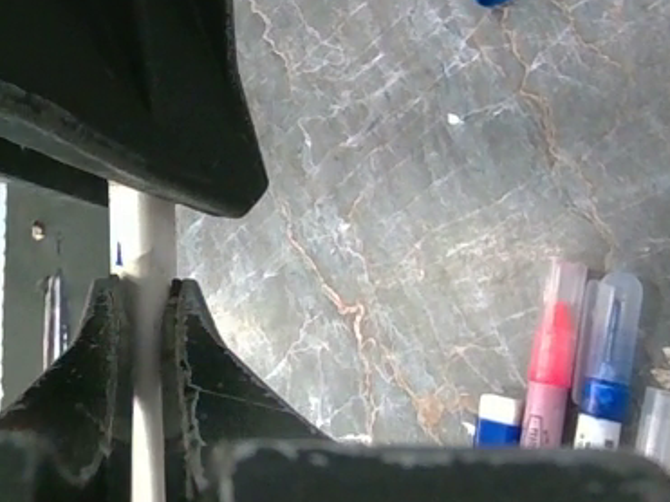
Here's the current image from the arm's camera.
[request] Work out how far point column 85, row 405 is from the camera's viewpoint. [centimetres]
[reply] 8.4
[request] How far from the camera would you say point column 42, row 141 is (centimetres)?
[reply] 10.9
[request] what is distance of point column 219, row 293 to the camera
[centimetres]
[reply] 35.0
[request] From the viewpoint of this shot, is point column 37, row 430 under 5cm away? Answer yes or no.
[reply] No.
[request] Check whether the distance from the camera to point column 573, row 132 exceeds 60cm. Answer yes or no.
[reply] No.
